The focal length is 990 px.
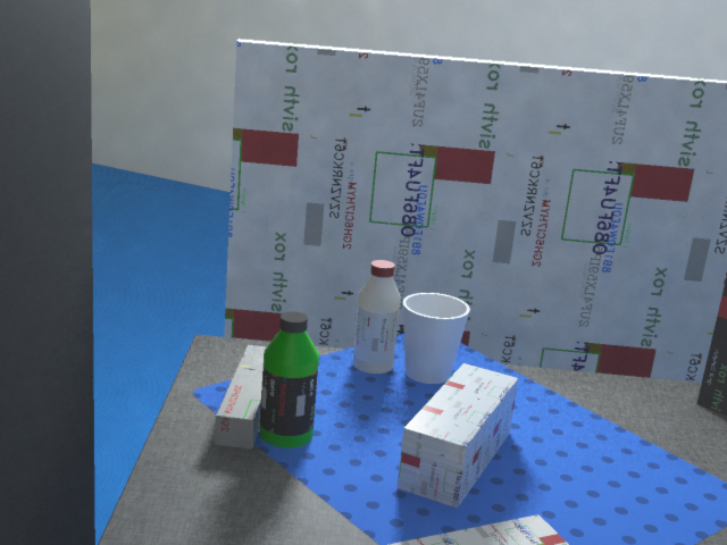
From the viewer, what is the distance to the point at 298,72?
1.579 meters

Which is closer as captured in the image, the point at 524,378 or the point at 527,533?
the point at 527,533

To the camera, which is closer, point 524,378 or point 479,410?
point 479,410

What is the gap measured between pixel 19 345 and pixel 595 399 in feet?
2.346

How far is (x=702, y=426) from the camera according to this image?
1.246 m

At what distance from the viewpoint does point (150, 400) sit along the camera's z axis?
2680 mm

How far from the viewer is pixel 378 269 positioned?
1262 millimetres

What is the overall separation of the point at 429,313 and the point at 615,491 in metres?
0.352

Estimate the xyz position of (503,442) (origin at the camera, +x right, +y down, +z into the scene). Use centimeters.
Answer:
(16.3, 19.8, 116.2)

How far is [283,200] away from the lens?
65.12 inches

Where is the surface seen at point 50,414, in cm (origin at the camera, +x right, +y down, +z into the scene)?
(-38.8, 17.7, 121.5)

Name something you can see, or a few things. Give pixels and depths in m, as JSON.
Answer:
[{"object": "bottle", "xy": [289, 384], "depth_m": 1.076}, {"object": "box", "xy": [457, 435], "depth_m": 1.018}, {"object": "cup", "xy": [432, 335], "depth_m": 1.252}]

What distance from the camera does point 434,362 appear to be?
4.169 feet

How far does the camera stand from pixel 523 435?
3.876 ft

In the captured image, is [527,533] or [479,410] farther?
[479,410]

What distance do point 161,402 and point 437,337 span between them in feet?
5.194

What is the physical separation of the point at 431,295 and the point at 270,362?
1.032 feet

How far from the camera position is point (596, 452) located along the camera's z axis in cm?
116.0
